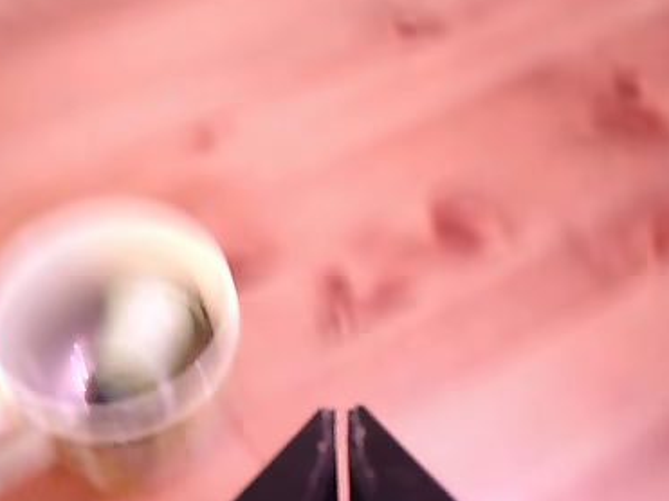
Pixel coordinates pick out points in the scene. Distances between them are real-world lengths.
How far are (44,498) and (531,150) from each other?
0.285 meters

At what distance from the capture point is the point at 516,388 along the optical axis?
1.139 ft

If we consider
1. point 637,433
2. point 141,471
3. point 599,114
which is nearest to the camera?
point 141,471

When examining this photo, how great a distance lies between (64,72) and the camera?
43.3cm

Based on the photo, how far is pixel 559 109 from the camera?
446mm

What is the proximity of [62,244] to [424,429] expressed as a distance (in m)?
0.160

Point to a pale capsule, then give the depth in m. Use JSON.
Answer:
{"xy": [145, 334], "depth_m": 0.284}

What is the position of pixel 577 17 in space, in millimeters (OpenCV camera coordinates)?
(144, -139, 491)

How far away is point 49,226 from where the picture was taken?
1.231ft

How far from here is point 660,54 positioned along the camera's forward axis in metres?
0.476

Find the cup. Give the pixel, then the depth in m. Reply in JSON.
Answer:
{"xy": [107, 327], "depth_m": 0.291}

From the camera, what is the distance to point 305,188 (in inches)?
15.75

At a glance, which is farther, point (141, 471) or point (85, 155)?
point (85, 155)

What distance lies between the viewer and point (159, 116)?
1.378 feet

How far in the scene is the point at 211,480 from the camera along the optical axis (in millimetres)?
314

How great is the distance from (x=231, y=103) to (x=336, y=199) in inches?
3.25

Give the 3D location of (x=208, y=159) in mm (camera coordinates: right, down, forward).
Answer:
(-63, -46, 406)

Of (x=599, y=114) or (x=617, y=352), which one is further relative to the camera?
(x=599, y=114)

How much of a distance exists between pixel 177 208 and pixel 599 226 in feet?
0.672
